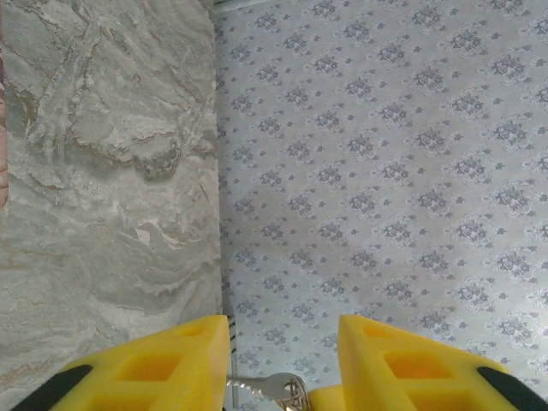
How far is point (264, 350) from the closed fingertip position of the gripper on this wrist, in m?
0.72

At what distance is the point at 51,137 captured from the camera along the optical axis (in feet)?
1.21

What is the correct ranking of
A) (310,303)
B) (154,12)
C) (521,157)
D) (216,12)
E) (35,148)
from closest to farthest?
(35,148) → (154,12) → (521,157) → (310,303) → (216,12)

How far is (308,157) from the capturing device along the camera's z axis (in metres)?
0.71

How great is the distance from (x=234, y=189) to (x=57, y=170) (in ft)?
1.39

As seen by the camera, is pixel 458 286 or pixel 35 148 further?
pixel 458 286

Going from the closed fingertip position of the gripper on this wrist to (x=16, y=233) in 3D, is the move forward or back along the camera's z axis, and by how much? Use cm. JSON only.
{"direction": "forward", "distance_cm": 23.9}

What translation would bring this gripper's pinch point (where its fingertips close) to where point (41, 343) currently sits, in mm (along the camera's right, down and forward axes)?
(-252, 111, 258)

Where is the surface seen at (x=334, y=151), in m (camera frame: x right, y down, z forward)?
(0.116, -0.114, 0.696)

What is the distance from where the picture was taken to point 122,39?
1.539ft

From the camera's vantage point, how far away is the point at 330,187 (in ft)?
2.29

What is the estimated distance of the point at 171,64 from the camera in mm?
573

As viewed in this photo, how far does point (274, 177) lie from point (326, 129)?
0.495 ft

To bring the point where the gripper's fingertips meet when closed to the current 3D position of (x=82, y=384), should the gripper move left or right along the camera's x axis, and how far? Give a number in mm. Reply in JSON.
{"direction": "left", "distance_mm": 35}

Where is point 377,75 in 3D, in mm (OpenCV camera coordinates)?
(197, -259, 665)

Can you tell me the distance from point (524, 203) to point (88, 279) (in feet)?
2.28

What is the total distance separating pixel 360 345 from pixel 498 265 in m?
0.66

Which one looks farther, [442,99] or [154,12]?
[442,99]

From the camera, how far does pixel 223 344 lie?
81 mm

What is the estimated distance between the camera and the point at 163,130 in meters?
0.55

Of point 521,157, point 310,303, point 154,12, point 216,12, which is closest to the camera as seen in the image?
point 154,12

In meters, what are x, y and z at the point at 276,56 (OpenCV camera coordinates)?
(-0.005, -0.328, 0.736)

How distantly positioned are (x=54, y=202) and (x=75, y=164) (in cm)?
5.3

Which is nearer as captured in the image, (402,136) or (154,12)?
(154,12)

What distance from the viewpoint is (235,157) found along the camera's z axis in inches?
30.30

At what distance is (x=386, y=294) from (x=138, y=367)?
2.162ft

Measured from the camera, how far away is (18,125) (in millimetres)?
336
